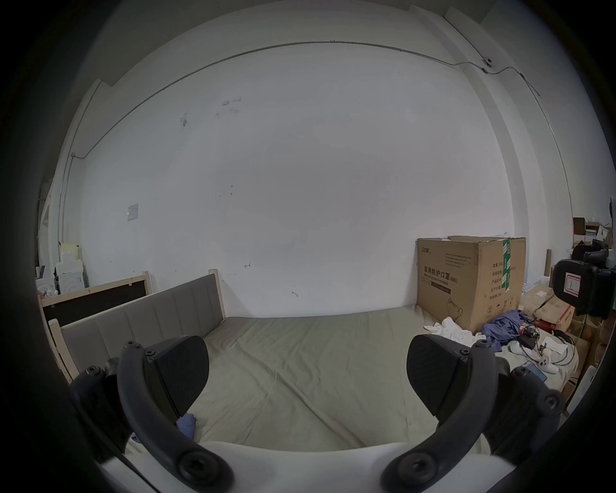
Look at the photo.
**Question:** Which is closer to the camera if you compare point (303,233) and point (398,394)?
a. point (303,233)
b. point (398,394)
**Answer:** b

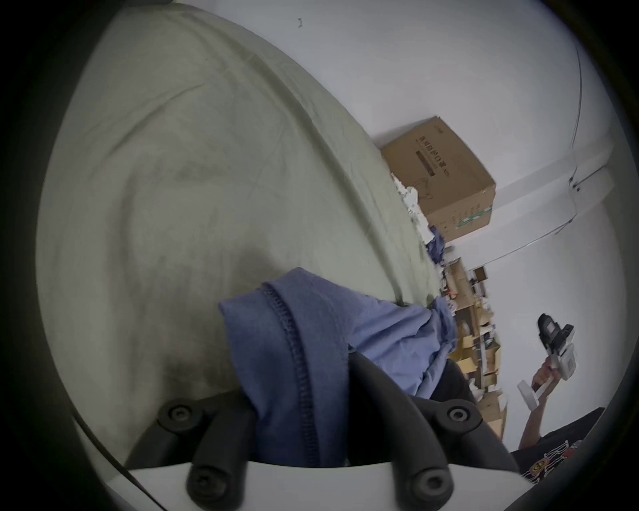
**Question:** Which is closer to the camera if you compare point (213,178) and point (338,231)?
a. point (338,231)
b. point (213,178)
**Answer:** b

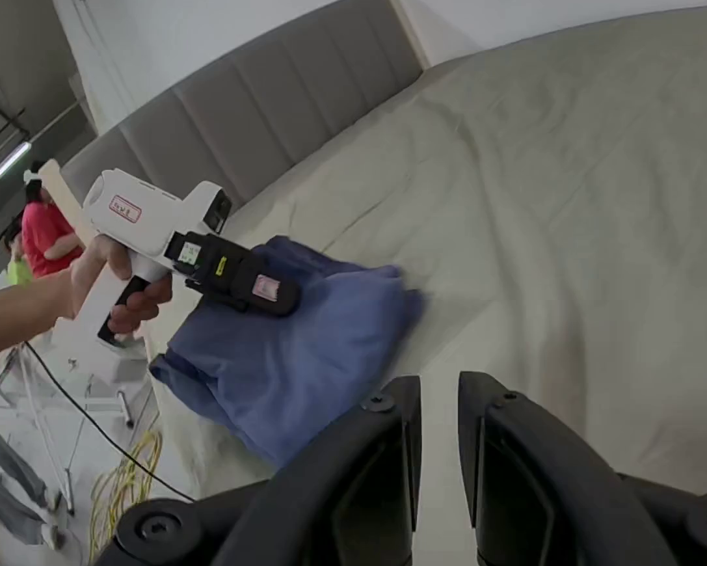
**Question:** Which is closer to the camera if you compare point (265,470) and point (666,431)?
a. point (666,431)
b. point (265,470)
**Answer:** a

